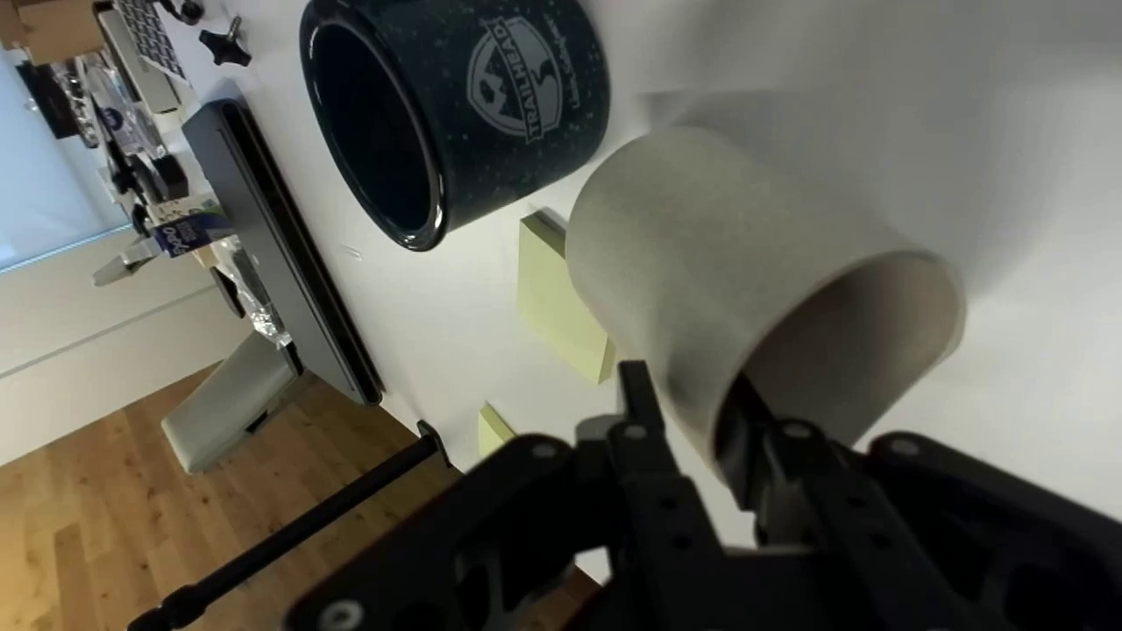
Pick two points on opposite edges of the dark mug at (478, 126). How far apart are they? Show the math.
Physical span ≈ 13.1 cm
Opposite edges: (319, 126), (606, 126)
Span in the image = 606 - 319 = 287 px
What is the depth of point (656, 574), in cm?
8.1
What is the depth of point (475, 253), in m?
0.451
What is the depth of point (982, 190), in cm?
18.1
